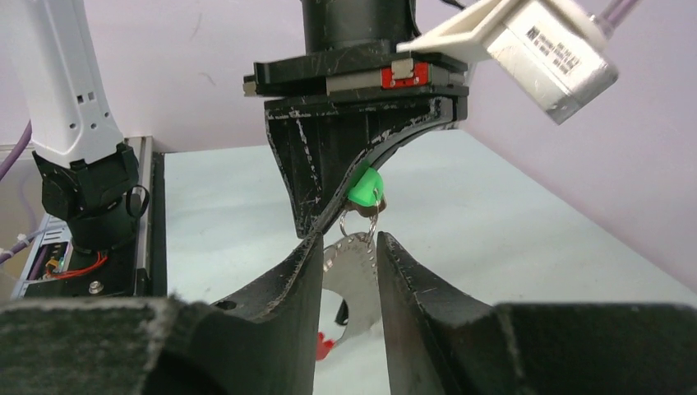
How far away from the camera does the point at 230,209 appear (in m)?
0.548

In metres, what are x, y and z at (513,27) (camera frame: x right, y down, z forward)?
(0.056, -0.059, 0.121)

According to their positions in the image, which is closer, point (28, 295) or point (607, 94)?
point (28, 295)

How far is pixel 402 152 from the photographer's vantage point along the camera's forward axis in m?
0.773

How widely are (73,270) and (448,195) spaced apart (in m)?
0.568

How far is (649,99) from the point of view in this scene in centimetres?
54.3

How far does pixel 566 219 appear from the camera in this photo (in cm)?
63.4

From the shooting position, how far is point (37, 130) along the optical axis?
338 millimetres

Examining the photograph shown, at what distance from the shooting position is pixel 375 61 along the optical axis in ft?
0.469

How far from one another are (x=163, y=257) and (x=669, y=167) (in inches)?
29.30

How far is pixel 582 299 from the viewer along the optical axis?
480 mm

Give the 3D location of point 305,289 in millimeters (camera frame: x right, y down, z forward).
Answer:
(-12, 23, 91)

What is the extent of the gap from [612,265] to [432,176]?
328 millimetres

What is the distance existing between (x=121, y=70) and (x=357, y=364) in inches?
24.71

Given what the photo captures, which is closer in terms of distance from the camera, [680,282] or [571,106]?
[571,106]

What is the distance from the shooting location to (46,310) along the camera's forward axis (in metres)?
0.034

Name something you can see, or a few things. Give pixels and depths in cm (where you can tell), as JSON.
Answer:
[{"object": "green key", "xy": [364, 185], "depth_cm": 19.4}, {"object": "grey tag", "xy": [354, 276]}]

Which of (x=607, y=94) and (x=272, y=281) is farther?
(x=607, y=94)
